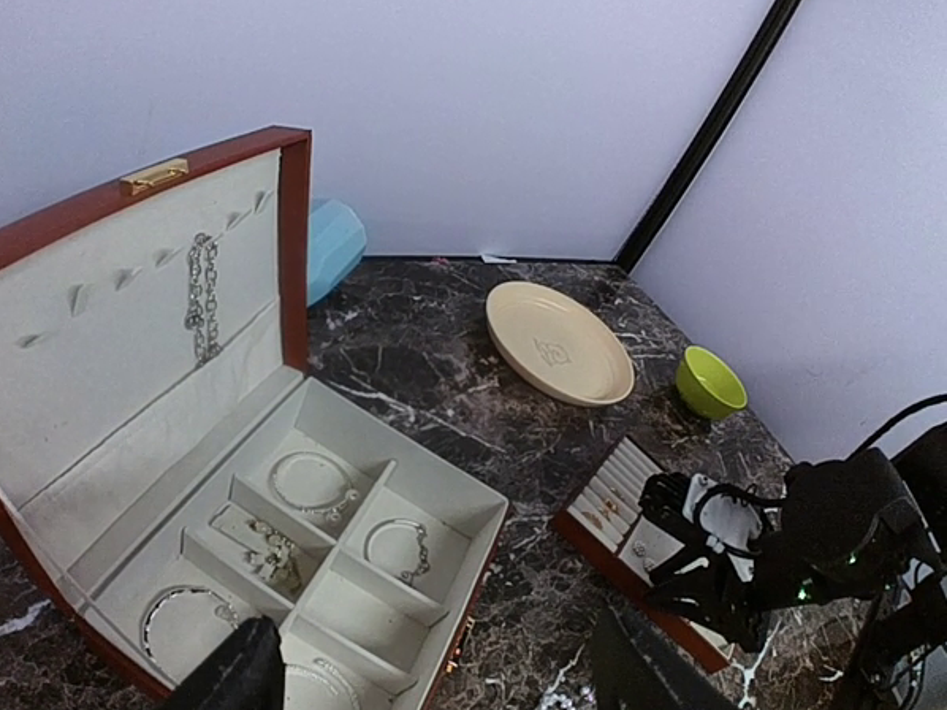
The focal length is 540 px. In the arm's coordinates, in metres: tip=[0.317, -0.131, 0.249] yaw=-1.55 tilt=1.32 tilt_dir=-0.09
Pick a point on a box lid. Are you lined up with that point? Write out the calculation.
Box lid: at (108, 330)
Spot straight below the gripper: below the image
Offset right in the image ≈ -0.123 m
Offset up in the image ≈ 0.135 m
Image right, in the arm's axes = (cos(yaw), sin(yaw)) = (cos(-1.55), sin(-1.55)) = (0.021, -1.000)
Image up, in the arm's axes = (-sin(yaw), cos(yaw)) = (1.000, 0.021)
Move = offset right × image right + offset up × image up = -0.123 × (0.021, -1.000) + 0.135 × (1.000, 0.021) = (0.132, 0.126) m
Target = tip + move = (0.317, -0.131) + (0.132, 0.126) = (0.449, -0.005) m
Length of the move = √(0.132² + 0.126²) = 0.182 m
Lined up (within 0.02 m)? 0.182 ≥ 0.02, so no
